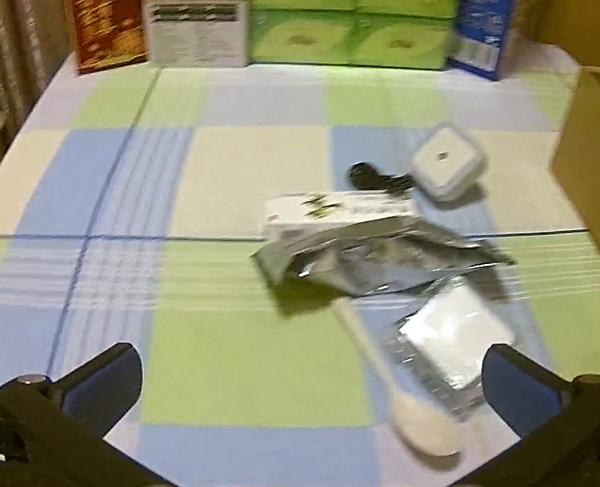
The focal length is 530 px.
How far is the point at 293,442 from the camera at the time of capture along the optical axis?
0.306 m

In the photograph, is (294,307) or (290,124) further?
(290,124)

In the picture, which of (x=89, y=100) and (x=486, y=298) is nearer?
(x=486, y=298)

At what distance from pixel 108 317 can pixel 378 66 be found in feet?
1.574

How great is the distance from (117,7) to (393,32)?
35.1 centimetres

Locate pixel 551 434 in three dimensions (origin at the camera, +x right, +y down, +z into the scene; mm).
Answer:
(40, 31, 73)

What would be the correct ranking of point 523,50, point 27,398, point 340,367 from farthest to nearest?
point 523,50, point 340,367, point 27,398

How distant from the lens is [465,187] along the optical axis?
1.510ft

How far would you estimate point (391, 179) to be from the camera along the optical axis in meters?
0.448

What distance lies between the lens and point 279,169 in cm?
50.1

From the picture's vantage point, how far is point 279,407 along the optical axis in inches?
12.77

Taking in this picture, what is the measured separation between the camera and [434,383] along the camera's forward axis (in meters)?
0.325

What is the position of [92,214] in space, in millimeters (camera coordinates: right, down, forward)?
(-185, -24, 444)

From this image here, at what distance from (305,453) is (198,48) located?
0.513 metres

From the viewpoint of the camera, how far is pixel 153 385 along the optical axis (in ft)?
1.085

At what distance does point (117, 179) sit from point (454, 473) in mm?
386

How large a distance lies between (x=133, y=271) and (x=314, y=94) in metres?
0.323

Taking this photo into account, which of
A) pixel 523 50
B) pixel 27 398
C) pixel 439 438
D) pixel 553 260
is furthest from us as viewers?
pixel 523 50

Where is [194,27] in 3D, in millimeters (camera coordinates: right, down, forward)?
(-132, -267, 606)

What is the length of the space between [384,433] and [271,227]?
18.2cm

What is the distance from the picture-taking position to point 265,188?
0.481m

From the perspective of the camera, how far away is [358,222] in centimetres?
41.3

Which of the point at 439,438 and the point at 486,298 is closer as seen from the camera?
the point at 439,438
